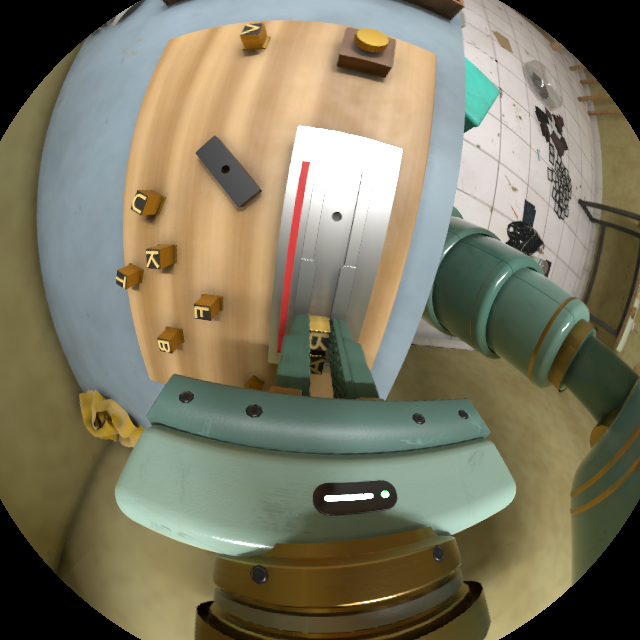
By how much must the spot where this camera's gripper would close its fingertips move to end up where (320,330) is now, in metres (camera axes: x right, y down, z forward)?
(0.001, 0.001, -0.009)

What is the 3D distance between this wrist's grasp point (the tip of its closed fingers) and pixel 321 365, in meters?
0.027

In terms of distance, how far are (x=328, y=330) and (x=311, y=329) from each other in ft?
0.038

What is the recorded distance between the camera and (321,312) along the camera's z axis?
16.2 cm

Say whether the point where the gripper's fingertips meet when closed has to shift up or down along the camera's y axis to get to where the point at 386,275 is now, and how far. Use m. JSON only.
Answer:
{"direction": "up", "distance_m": 0.042}

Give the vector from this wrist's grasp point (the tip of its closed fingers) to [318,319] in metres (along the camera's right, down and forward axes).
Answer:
(0.000, -0.007, 0.005)

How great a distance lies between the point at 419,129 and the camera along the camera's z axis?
0.115 m

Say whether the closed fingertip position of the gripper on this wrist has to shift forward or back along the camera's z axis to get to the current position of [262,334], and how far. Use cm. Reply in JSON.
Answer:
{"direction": "forward", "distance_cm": 3.8}

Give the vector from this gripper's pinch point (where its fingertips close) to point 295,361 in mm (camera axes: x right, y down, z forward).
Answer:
(-10, 13, -54)

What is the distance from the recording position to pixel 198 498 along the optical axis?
0.029 metres

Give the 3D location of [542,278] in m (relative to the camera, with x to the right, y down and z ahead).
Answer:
(0.399, -0.074, 0.247)

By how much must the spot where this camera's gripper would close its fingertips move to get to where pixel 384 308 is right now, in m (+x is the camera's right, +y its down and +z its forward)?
(0.057, -0.016, 0.032)

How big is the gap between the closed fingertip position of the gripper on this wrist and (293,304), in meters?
0.026

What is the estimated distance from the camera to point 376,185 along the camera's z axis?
12.2 cm

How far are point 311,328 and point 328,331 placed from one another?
0.011 meters

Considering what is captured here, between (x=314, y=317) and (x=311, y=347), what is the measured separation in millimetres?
24

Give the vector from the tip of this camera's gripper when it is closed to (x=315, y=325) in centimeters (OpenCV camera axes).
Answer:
(-0.2, -0.3, -0.4)

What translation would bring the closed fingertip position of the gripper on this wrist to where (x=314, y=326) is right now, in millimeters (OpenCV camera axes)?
(-3, -2, -6)

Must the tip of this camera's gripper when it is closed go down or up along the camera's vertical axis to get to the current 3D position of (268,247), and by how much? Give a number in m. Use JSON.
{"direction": "up", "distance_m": 0.061}

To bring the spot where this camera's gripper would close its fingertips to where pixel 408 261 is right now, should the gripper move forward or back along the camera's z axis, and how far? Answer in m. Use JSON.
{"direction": "forward", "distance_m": 0.026}
